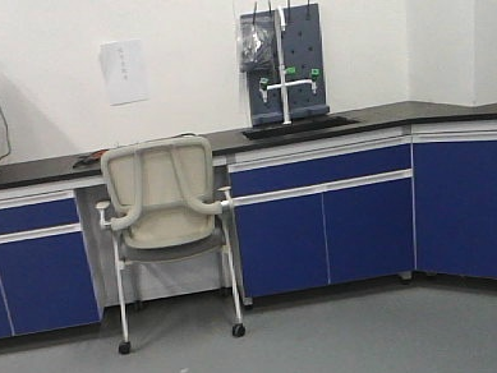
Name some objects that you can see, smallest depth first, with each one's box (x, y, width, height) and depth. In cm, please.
- beige office chair: [97, 135, 148, 219]; 247.5 cm
- blue cabinet: [236, 194, 92, 102]; 275.6 cm
- blue cabinet: [323, 179, 91, 103]; 277.4 cm
- black sink: [243, 115, 116, 24]; 298.6 cm
- clear plastic bag: [240, 14, 35, 59]; 308.6 cm
- white faucet: [261, 6, 56, 118]; 311.1 cm
- white paper sheet: [100, 40, 48, 65]; 312.3 cm
- drying rack pegboard: [240, 4, 90, 122]; 313.6 cm

